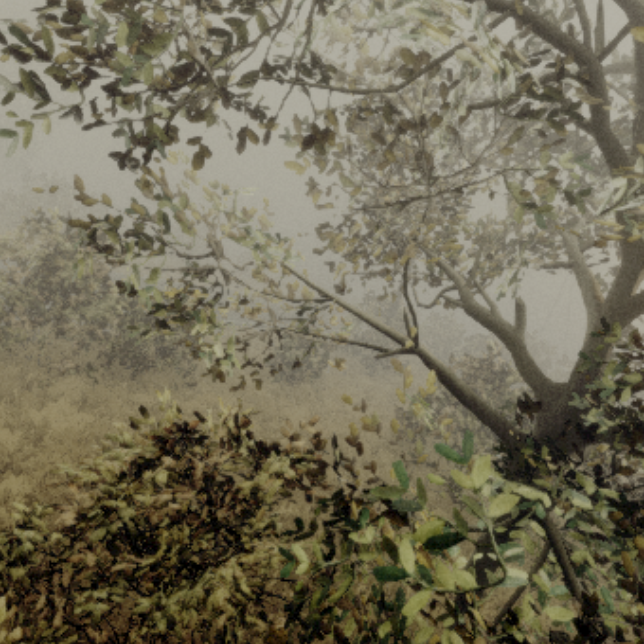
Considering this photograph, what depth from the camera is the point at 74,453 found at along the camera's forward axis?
30.5 feet

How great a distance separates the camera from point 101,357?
15435 millimetres

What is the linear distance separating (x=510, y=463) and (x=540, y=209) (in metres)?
3.12

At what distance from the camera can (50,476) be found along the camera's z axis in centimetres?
877

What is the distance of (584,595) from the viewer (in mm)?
3600

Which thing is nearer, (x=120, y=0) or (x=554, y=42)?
(x=120, y=0)

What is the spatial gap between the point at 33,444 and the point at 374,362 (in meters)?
17.2

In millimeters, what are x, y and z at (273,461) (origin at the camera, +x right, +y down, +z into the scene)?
(-435, 1311, 5467)

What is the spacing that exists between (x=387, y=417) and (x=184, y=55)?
14.6 m

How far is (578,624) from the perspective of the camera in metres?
3.56

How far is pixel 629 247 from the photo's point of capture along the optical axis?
6122 mm

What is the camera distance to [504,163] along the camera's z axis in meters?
11.6

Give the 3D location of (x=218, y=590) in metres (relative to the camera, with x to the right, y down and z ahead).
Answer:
(-0.77, 2.03, 4.36)

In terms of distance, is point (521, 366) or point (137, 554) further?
point (521, 366)

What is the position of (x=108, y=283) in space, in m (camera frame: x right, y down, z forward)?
(-4.84, -0.77, 14.28)

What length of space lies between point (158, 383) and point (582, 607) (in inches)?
483

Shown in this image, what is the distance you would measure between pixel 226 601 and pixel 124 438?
1632mm

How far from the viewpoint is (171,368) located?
1627cm

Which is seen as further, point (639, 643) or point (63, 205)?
point (63, 205)

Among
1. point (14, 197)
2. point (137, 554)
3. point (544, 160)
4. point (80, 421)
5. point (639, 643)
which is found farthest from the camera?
point (14, 197)

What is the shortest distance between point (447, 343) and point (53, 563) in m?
31.8

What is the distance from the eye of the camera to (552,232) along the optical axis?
27.4ft

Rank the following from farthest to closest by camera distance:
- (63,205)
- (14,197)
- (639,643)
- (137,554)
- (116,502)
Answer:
1. (63,205)
2. (14,197)
3. (137,554)
4. (116,502)
5. (639,643)
